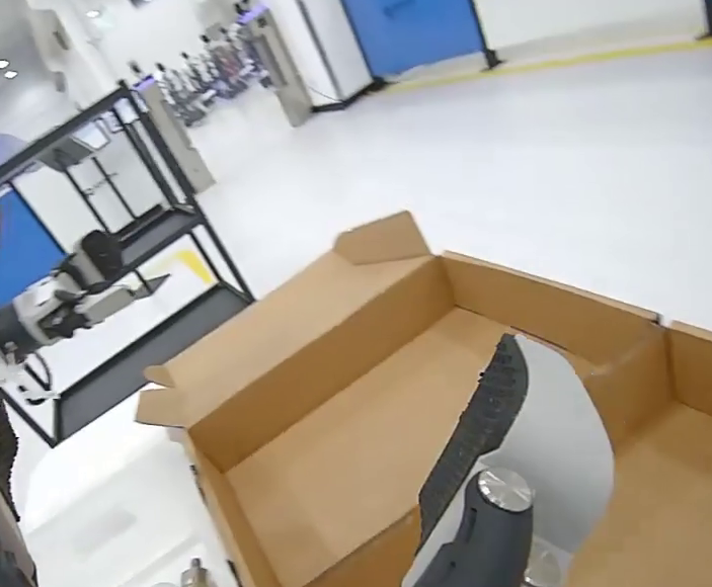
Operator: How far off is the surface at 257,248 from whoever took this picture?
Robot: 2.85 m
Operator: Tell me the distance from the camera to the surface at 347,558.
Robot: 0.29 m
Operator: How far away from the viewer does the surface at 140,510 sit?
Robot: 0.38 m
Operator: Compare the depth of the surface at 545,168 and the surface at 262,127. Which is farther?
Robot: the surface at 262,127
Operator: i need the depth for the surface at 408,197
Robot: 2.58 m
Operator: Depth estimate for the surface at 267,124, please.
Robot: 5.01 m
